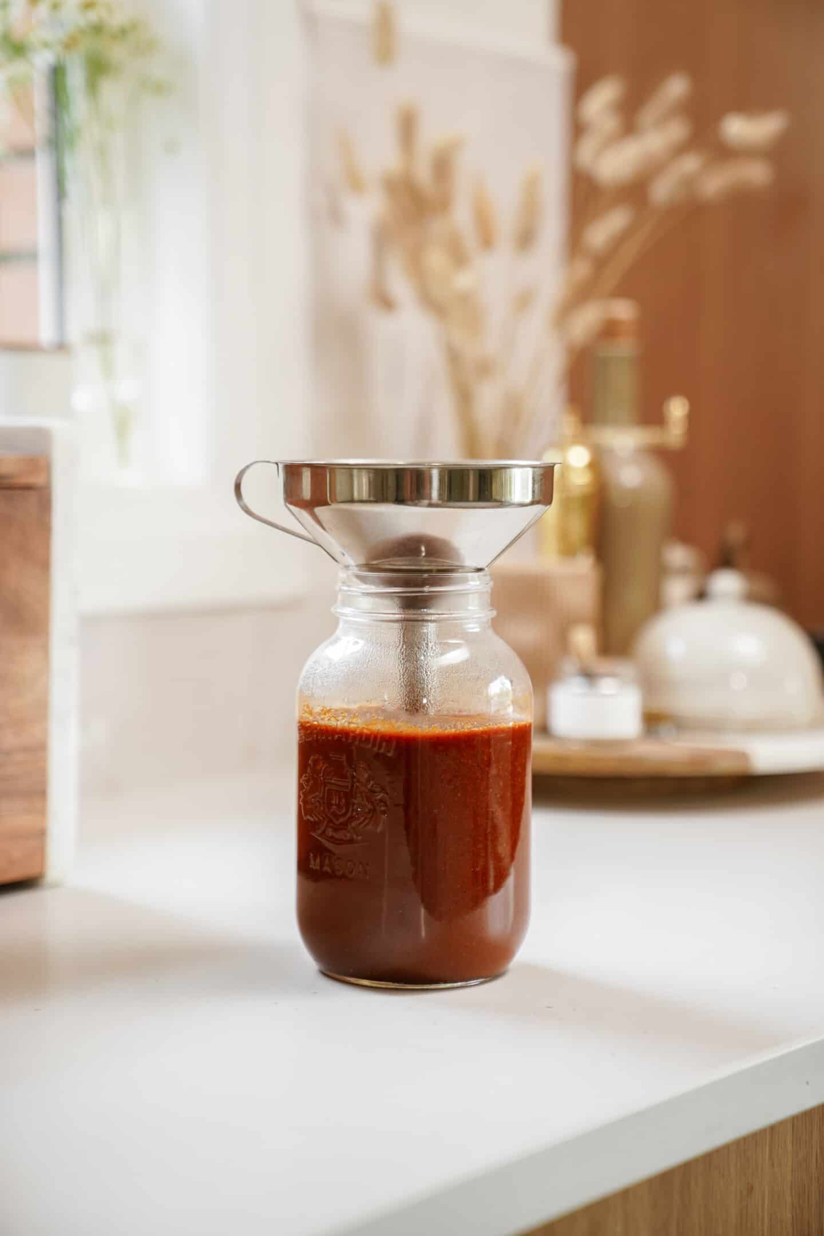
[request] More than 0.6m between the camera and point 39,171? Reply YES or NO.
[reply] YES
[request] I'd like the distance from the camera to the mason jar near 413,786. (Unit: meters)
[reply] 0.95m
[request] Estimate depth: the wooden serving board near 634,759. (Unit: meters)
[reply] 1.30m
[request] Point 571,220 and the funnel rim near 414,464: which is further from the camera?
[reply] Point 571,220
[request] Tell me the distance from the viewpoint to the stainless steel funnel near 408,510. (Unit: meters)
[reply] 0.93m
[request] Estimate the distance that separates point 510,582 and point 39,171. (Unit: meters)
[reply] 0.39m
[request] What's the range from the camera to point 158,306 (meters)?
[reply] 1.44m
